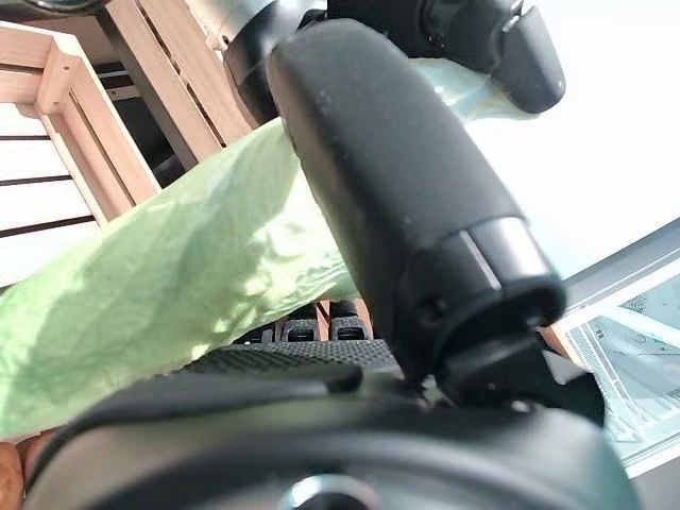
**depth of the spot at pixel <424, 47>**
From where the picture was taken, the spot at pixel <424, 47> is about 0.146 m away.

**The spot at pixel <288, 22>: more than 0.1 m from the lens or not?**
yes

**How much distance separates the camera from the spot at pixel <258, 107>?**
The depth at the spot at pixel <258, 107> is 0.166 m.

